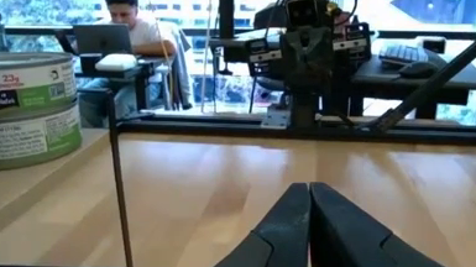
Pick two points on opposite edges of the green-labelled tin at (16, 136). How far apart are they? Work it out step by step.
Actual span ≈ 3.3 cm
Edge pixels: (14, 116), (20, 167)
Apparent span = √((20 - 14)² + (167 - 116)²) = 51 px
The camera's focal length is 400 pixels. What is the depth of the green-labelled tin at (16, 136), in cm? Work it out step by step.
Depth = focal length · actual span / apparent span = 400 · 3.3 / 51 = 25.9 cm
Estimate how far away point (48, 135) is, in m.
0.26
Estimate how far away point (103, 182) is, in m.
0.56
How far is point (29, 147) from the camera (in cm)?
25.5
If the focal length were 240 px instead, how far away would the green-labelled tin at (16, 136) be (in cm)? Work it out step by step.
Depth = focal length · actual span / apparent span = 240 · 3.3 / 51 = 15.5 cm
